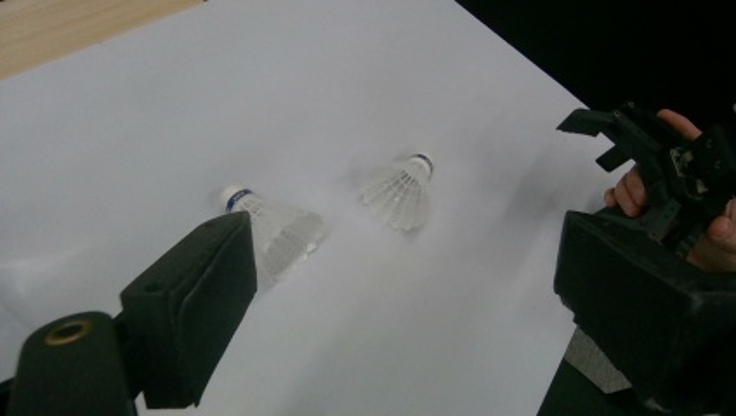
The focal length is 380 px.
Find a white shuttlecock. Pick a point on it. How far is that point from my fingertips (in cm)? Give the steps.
Where the fingertips would meet: at (402, 229), depth ≈ 11.2 cm
White shuttlecock: at (394, 189), depth ≈ 36.0 cm
Forward = object depth − fingertip depth = 36.0 − 11.2 = 24.8 cm
Right of the fingertips ≈ 1.6 cm
Down from the fingertips ≈ -2.3 cm
Distance = √(forward² + right² + down²) = √(24.8² + 1.6² + (-2.3)²) = 25.0 cm
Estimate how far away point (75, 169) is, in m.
0.283
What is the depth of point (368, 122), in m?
0.386
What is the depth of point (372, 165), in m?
0.364
